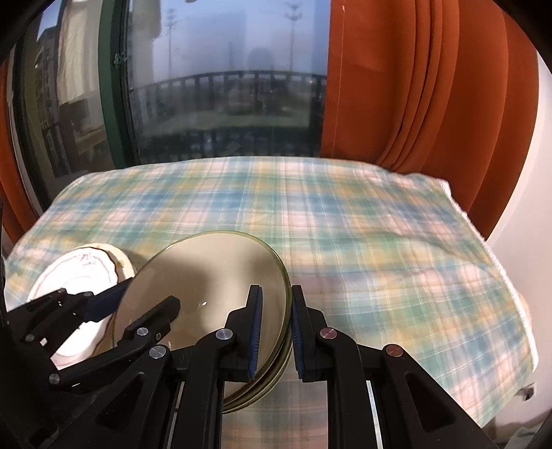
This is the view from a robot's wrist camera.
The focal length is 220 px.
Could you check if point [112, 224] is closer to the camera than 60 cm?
yes

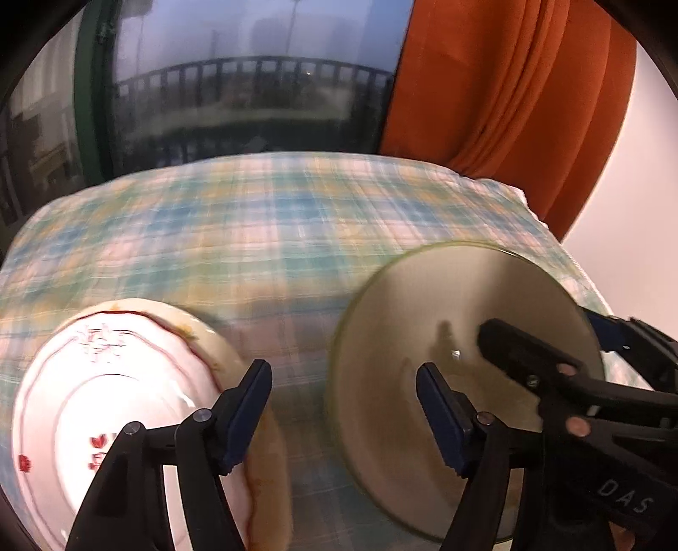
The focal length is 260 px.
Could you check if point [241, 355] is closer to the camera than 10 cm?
no

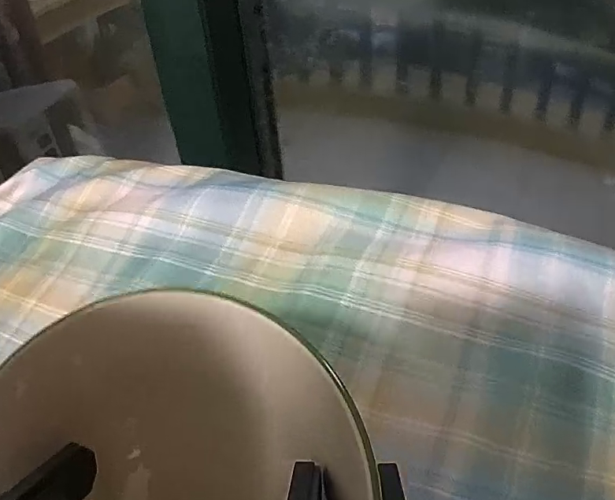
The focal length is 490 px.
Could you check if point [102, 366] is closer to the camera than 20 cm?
yes

